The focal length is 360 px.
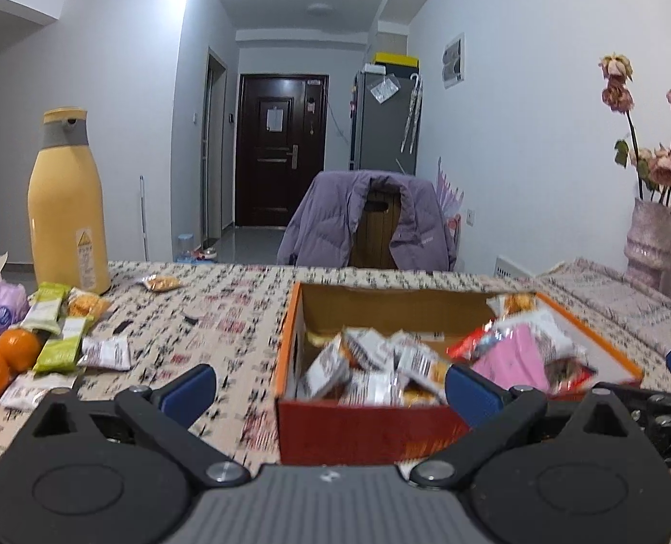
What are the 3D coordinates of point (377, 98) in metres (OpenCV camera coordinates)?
(0.366, -1.496, 2.837)

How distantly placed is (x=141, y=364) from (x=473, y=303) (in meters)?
0.403

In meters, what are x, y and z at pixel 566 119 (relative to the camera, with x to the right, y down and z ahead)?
(0.850, -0.565, 1.038)

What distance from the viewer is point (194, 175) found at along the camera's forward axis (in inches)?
119.97

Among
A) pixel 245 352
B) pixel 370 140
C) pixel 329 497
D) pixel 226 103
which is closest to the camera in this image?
pixel 329 497

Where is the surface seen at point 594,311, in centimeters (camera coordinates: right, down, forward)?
(50.0, 7.4, 56.2)

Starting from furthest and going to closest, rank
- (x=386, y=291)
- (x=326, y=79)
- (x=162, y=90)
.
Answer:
(x=326, y=79)
(x=162, y=90)
(x=386, y=291)

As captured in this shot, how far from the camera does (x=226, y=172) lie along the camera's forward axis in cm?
425.8

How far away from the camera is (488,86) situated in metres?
1.621

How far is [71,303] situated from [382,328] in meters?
0.434

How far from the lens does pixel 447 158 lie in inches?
90.24

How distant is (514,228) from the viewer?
57.74 inches

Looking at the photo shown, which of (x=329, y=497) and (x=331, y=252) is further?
(x=331, y=252)

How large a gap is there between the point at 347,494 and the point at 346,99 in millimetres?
4914

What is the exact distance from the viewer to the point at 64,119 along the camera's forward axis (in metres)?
0.391

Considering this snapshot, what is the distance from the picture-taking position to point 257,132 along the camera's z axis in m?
4.438

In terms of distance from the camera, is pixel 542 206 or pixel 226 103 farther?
pixel 226 103

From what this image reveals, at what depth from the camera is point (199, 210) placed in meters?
3.312

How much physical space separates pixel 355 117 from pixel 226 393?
3044 millimetres

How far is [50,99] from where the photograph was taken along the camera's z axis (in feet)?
6.877

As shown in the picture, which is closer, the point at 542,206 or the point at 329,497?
the point at 329,497

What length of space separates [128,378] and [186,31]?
9.697 ft

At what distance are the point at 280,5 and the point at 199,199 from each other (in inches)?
91.04
